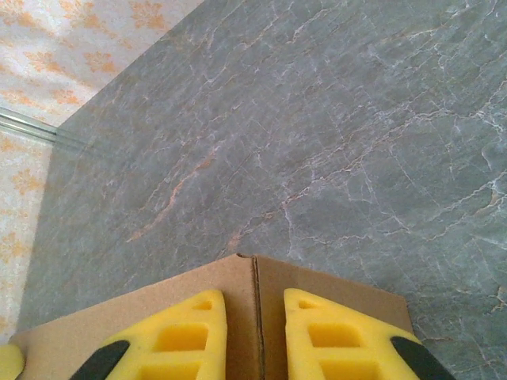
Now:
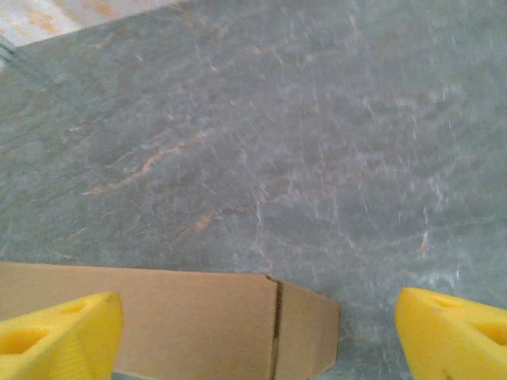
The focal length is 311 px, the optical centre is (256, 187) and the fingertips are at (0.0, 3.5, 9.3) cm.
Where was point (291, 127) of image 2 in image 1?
[297, 110]
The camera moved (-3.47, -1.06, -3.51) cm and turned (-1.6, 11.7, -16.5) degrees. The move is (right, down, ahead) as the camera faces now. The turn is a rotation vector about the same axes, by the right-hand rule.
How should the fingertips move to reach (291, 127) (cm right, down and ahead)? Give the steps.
Same point in image 1: (297, 110)
Lens distortion: small
Corrected for the turn = (297, 110) rotated by (1.6, -11.7, 16.5) degrees = (255, 108)
Disparity in x = 255 − 291 = -36 px
Pixels from centre = 255 − 256 = -1 px
Depth = (focal length × move right − pixels from centre × move ahead) / disparity = (311 × (-3.47) − (-1) × (-3.51)) / (-36) = (-1079.17 − 3.51) / (-36) = -1082.68 / (-36) = 30.1 cm
Right of the camera = (x − centre x) × depth / focal length = (291 − 256) × 30.1 / 311 = 3.4 cm
Down from the camera = (y − centre y) × depth / focal length = (127 − 187) × 30.1 / 311 = -5.8 cm
From the fingertips = (right, down, depth) − fingertips = (3.4, -5.8, 30.1) − (0.0, 3.5, 9.3) = (3.4, -9.3, 20.8) cm
Would closing now pinch that exact spot? no
